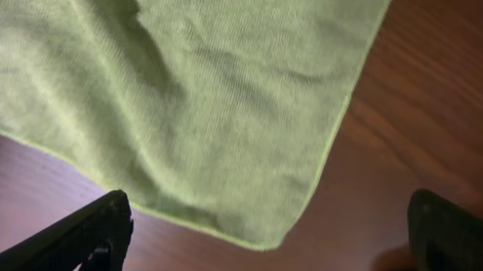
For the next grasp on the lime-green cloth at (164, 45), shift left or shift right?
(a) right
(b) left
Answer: (b) left
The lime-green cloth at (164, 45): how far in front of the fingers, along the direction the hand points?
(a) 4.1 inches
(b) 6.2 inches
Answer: (b) 6.2 inches
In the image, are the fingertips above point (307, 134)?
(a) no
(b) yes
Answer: (a) no
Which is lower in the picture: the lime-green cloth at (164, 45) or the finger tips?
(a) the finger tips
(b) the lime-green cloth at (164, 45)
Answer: (a) the finger tips
